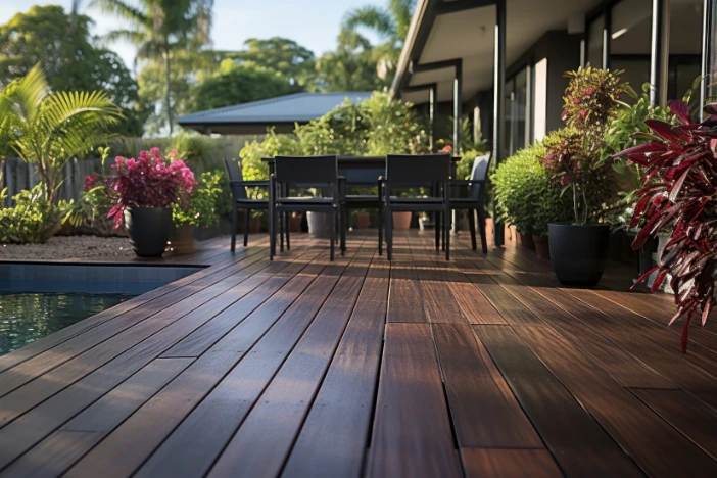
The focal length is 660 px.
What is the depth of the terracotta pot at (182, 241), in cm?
626.2
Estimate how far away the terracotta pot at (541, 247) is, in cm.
562.1
